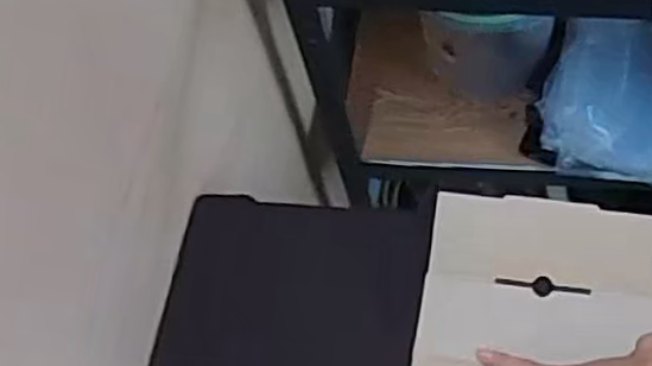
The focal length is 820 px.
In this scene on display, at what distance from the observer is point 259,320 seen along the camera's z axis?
798 mm

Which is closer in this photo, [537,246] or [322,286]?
[537,246]

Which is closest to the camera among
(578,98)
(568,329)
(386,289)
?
(568,329)

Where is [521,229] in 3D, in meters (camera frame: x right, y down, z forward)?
(0.171, 0.042, 0.707)

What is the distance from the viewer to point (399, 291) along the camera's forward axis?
78.4cm

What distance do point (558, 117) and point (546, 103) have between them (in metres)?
0.02

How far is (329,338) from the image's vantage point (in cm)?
79.4

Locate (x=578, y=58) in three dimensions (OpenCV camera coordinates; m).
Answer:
(0.338, -0.167, 1.062)

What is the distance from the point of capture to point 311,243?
2.610 ft

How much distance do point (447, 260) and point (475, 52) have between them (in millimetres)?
444

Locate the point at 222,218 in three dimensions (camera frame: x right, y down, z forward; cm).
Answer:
(-9.1, 3.2, 79.8)

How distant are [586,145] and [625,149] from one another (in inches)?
2.00

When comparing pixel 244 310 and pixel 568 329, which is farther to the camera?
pixel 244 310

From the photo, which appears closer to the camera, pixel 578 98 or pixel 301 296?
pixel 301 296

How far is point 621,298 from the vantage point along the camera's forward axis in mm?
682

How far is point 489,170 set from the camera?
110.0cm

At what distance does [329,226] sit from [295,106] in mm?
324

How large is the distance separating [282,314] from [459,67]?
0.47 metres

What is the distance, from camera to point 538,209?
2.306ft

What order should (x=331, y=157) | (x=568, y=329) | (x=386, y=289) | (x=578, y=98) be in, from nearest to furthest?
(x=568, y=329), (x=386, y=289), (x=578, y=98), (x=331, y=157)

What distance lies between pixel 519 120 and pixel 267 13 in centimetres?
38.4

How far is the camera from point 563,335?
69.4 cm

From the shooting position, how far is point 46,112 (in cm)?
67.5
